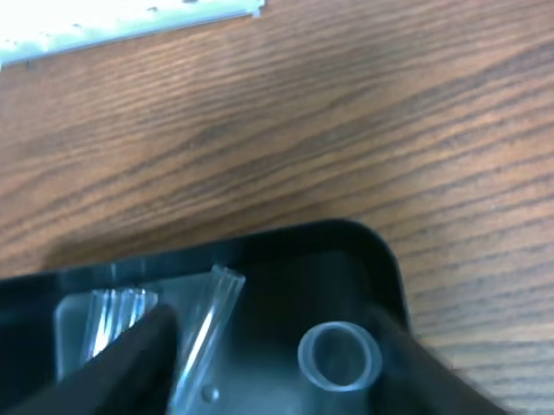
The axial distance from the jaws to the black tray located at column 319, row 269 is 69mm.
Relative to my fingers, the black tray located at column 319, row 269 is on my right.
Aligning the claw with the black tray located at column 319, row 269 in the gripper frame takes 23mm right and 33mm down.
